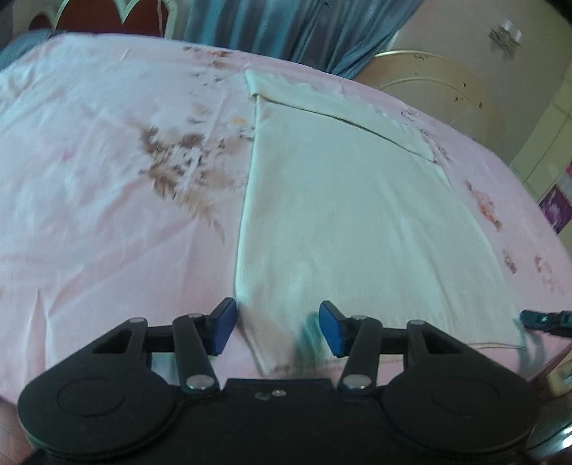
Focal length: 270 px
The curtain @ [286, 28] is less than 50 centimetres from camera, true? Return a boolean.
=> False
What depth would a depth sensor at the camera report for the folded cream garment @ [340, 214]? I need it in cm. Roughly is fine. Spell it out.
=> Twenty-four centimetres
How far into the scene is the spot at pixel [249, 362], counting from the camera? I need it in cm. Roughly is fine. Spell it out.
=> Fourteen centimetres
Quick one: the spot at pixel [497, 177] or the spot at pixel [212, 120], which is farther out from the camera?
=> The spot at pixel [497, 177]
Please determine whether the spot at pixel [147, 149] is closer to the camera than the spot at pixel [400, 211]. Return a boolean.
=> True
